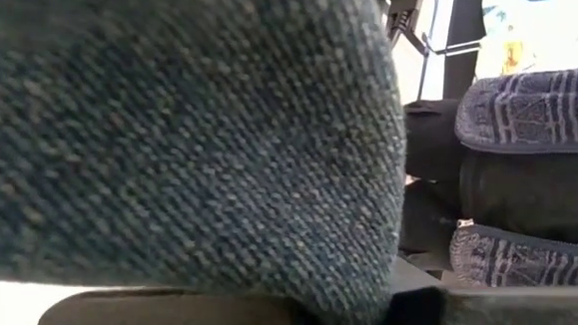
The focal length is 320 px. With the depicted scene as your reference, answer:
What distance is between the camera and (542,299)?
3.6 centimetres

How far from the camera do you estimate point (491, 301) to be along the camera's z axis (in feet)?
0.118

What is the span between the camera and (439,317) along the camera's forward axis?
3.8cm

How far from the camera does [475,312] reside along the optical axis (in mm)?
36

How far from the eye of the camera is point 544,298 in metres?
0.036

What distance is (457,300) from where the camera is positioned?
3.7cm
